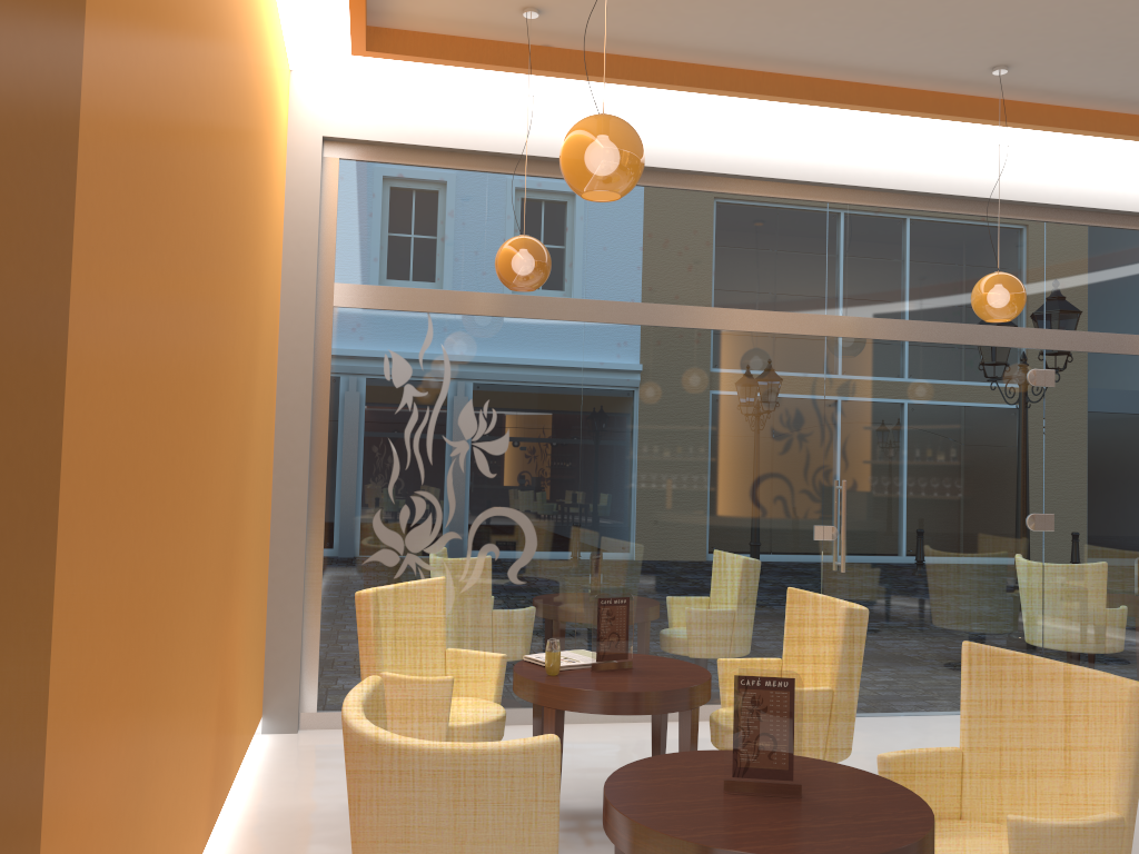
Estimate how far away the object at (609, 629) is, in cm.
436.6
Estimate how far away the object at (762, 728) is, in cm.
269.8
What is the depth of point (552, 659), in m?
4.175
